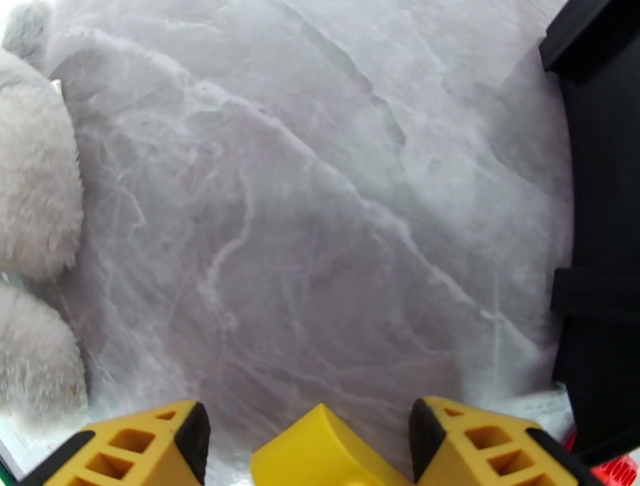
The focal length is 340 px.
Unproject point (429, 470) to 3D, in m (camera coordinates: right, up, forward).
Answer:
(0.032, -0.059, 0.071)

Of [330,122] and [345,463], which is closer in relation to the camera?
[345,463]

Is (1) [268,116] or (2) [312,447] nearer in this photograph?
(2) [312,447]

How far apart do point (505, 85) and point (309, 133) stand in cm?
7.6

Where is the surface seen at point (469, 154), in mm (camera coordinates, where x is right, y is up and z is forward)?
(51, 31, 95)

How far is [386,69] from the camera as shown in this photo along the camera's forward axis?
0.099 metres

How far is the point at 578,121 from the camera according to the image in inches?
3.29

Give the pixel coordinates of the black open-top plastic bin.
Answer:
(601,161)

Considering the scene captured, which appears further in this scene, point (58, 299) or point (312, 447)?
point (58, 299)

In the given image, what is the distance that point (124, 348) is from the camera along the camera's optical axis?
0.101 m

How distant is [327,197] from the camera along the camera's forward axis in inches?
3.86

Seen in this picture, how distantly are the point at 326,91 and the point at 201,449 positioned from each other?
4.65 inches

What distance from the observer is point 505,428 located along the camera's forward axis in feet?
0.206

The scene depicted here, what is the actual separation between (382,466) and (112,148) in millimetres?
144

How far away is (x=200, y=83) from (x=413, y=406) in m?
0.128

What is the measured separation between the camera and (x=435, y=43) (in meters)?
0.098

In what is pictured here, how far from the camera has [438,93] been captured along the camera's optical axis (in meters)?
0.097

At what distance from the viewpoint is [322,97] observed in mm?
100
